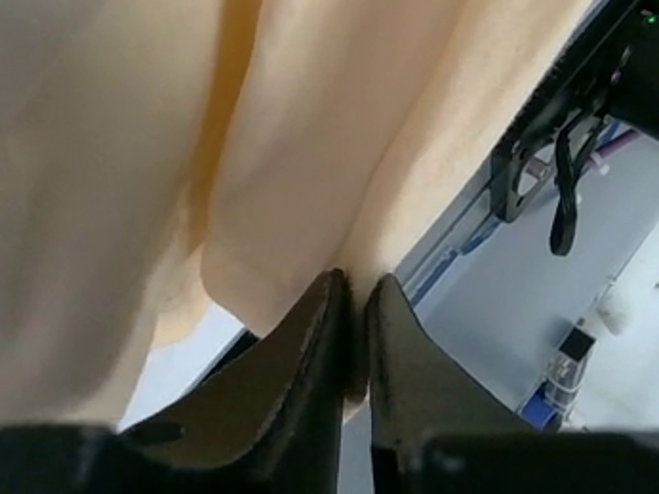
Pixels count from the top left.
How much further along its pointing direction must the tool tip go to reach the level of the cloth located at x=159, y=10?
A: 116 millimetres B: 38 millimetres C: 22 millimetres D: 67 millimetres
Answer: C
For the next grasp on the cloth, shift left or shift right?
A: left B: right
Answer: A
